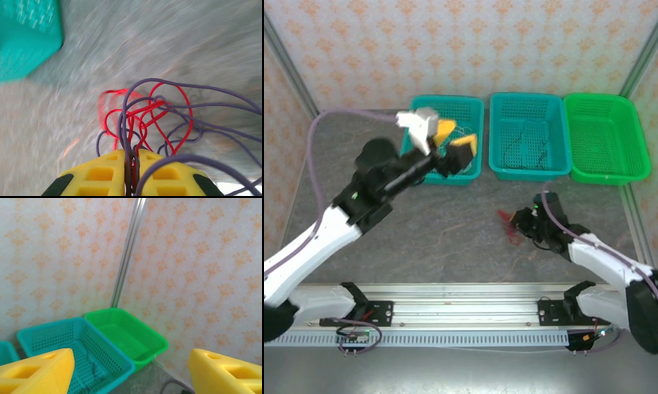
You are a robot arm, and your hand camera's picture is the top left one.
**Question:** camera to the teal basket at (x=24, y=36) distance pls
In mm, please.
**Answer:** 193 millimeters

**Question:** gripper to the teal basket at (x=24, y=36): go left or go right?
**Answer:** left

**Question:** Vertically, in the tool's frame, how far is it from the tool tip's line to the teal basket at (x=24, y=36)? In mm, please.
**Answer:** up 54 millimeters

